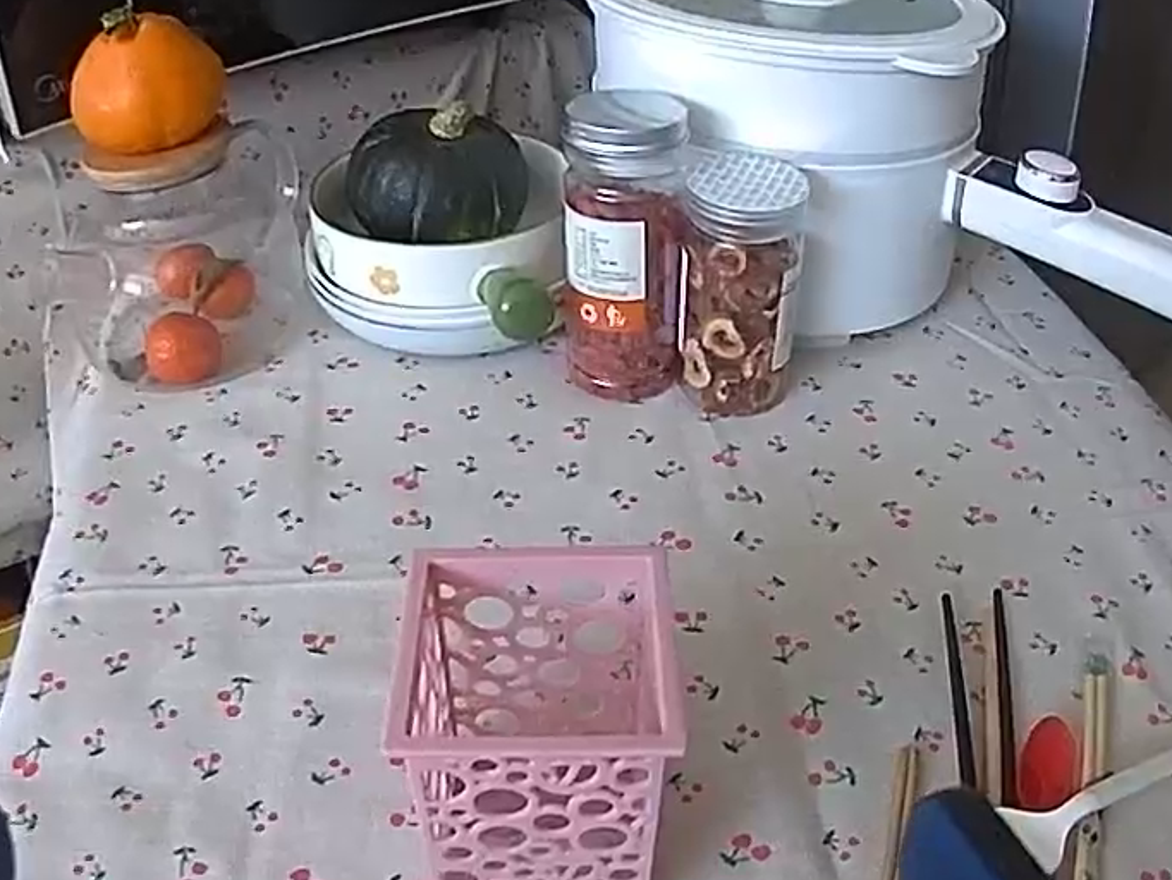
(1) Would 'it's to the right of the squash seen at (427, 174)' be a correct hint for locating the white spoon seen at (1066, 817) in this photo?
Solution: yes
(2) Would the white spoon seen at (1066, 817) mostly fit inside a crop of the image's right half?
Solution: yes
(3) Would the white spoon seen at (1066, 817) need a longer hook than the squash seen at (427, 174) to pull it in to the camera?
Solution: no
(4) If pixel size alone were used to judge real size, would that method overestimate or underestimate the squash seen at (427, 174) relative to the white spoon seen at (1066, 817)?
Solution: underestimate
